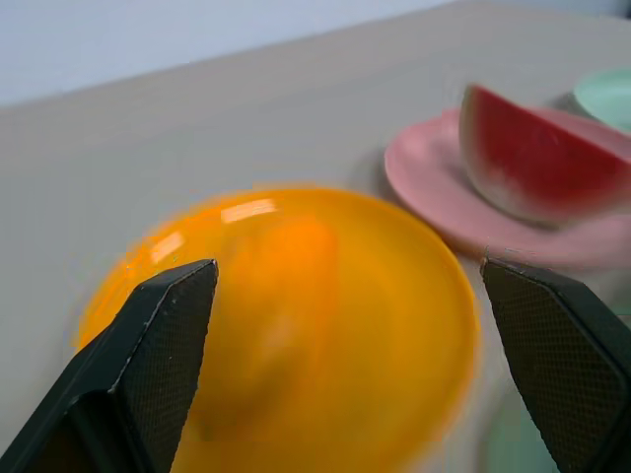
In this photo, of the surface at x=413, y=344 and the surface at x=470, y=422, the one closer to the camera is the surface at x=470, y=422.
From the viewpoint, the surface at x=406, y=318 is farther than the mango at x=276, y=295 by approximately 3 cm.
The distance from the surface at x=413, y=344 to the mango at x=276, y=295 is 7 cm.
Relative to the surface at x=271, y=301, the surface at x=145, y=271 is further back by 6 cm.
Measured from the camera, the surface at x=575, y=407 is 7 cm away.
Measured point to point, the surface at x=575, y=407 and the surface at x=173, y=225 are 24 cm apart.
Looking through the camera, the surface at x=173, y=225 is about 25 cm away.
